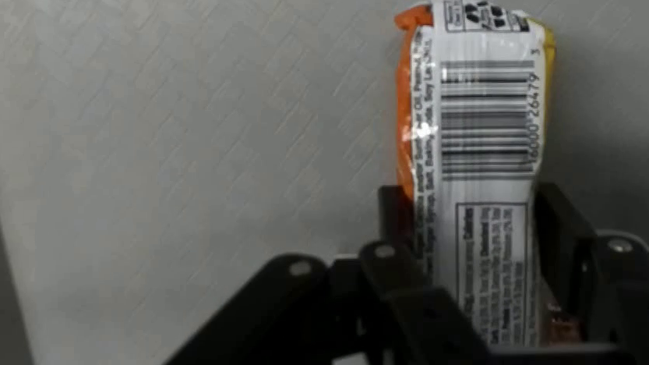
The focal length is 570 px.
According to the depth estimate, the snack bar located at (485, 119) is 15.0 centimeters from the camera.
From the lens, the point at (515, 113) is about 14.9 centimeters away.
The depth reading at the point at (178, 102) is 20.8 centimeters.
